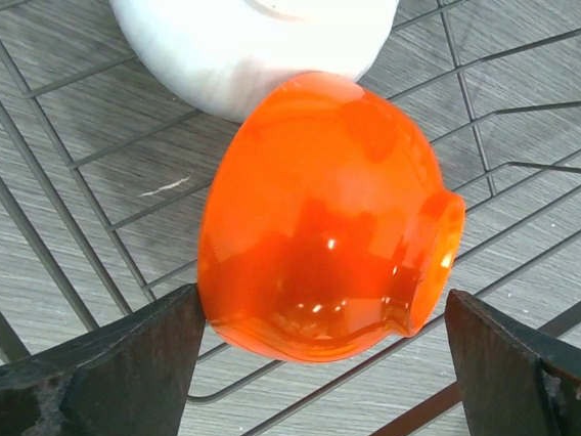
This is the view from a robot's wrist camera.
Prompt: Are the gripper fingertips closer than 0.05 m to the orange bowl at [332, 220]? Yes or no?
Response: yes

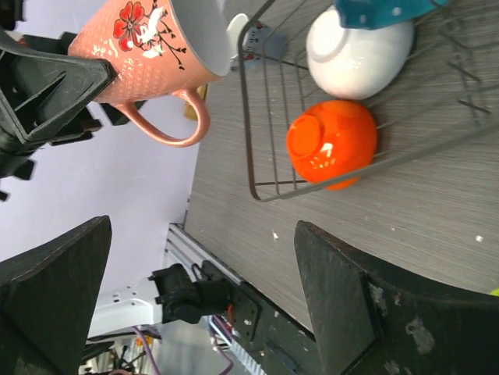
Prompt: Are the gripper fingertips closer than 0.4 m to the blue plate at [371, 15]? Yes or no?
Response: yes

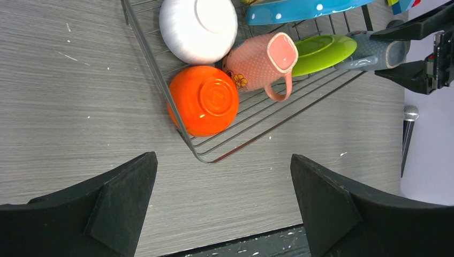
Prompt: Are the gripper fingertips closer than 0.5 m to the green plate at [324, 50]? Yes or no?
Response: yes

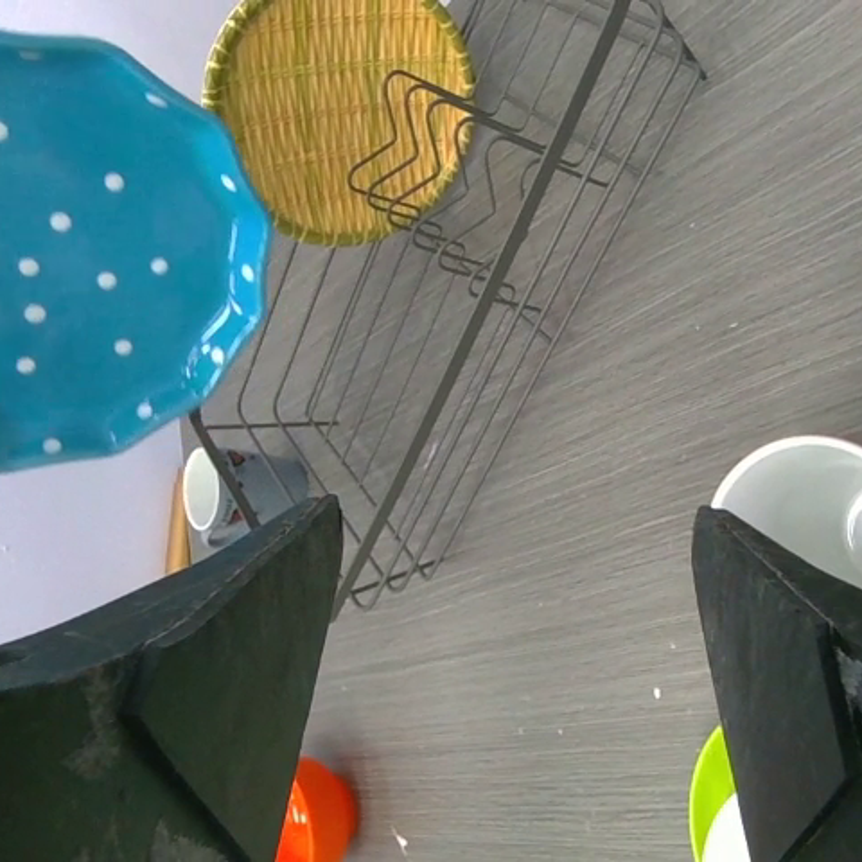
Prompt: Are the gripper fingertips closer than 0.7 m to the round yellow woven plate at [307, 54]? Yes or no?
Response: yes

